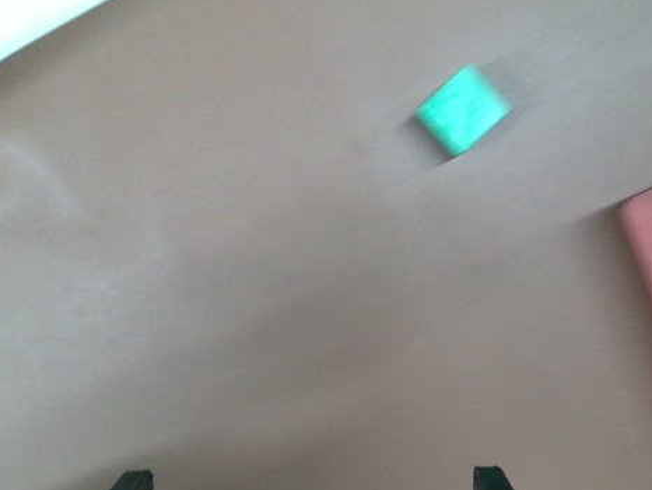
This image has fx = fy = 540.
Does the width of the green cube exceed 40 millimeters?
Yes.

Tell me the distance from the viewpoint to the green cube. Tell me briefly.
Looks like 416 millimeters.

